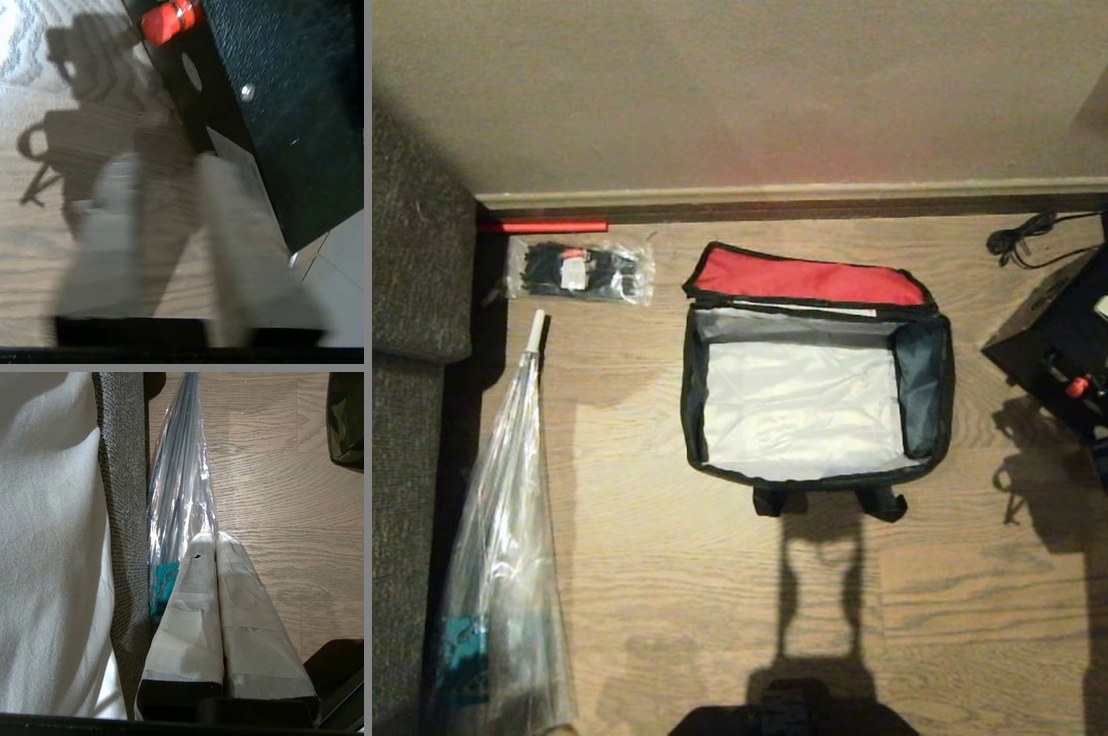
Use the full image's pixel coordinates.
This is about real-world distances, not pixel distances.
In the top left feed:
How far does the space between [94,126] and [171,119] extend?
0.080 metres

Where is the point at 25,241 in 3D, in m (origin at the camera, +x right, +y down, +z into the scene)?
(-0.162, 0.061, 0.318)

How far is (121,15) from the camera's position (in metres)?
0.275

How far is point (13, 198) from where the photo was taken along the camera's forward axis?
0.970 feet

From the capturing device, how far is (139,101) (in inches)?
12.31

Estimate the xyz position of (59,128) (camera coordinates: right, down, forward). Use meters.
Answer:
(-0.113, -0.050, 0.290)

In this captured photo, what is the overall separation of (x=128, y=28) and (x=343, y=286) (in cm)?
43.1

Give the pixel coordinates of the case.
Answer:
(302,100)

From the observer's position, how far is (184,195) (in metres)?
0.381

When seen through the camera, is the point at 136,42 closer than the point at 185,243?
Yes

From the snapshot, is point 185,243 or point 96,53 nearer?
point 96,53

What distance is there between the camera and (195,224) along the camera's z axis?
16.03 inches

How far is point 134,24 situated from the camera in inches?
11.18

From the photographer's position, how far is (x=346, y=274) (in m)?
0.472

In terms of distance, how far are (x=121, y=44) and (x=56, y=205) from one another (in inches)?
6.53

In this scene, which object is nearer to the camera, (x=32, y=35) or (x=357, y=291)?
(x=32, y=35)

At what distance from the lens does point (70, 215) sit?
1.078 ft

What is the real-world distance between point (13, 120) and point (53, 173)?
0.204 ft
